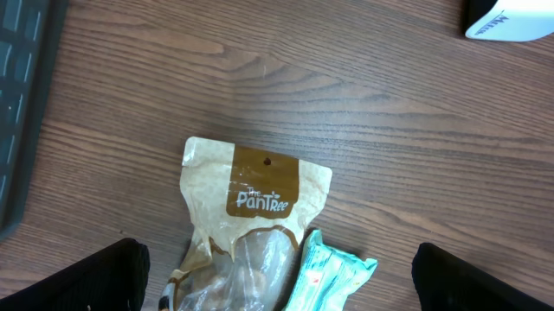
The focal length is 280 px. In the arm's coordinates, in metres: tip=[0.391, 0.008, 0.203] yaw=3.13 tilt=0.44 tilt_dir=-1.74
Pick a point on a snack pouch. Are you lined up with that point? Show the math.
Snack pouch: pixel (254, 190)
Where the gripper would land: (263, 190)
Error right in the picture ≈ -0.008 m
Error up in the picture ≈ 0.000 m
Picture right, in the arm's axes = (cos(yaw), sin(yaw)) = (cos(3.13), sin(3.13)) = (-1.000, 0.012)
Picture up, in the arm's axes = (-sin(yaw), cos(yaw)) = (-0.012, -1.000)
Move = error right × picture right + error up × picture up = -0.008 × (-1.000, 0.012) + 0.000 × (-0.012, -1.000) = (0.008, 0.000) m
Goal = tip + move = (0.391, 0.008) + (0.008, 0.000) = (0.399, 0.008) m
Distance to move = √(0.008² + 0.000²) = 0.008 m
Lined up (within 0.02 m)? 0.008 < 0.02, so yes
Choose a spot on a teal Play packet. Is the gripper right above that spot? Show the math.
Teal Play packet: pixel (333, 273)
Where the gripper would land: (263, 190)
Error right in the picture ≈ 0.070 m
Error up in the picture ≈ -0.085 m
Picture right, in the arm's axes = (cos(yaw), sin(yaw)) = (cos(3.13), sin(3.13)) = (-1.000, 0.012)
Picture up, in the arm's axes = (-sin(yaw), cos(yaw)) = (-0.012, -1.000)
Move = error right × picture right + error up × picture up = 0.070 × (-1.000, 0.012) + (-0.085) × (-0.012, -1.000) = (-0.069, 0.086) m
Goal = tip + move = (0.391, 0.008) + (-0.069, 0.086) = (0.322, 0.094) m
Distance to move = √((-0.069)² + 0.086²) = 0.110 m
Lined up (within 0.02 m)? 0.110 ≥ 0.02, so no
